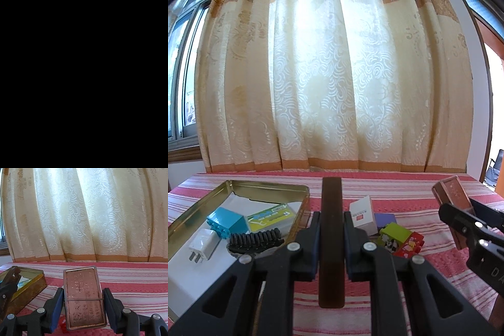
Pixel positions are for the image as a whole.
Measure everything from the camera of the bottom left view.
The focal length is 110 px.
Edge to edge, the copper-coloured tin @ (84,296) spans 40 mm.
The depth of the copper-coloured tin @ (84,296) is 108 mm.
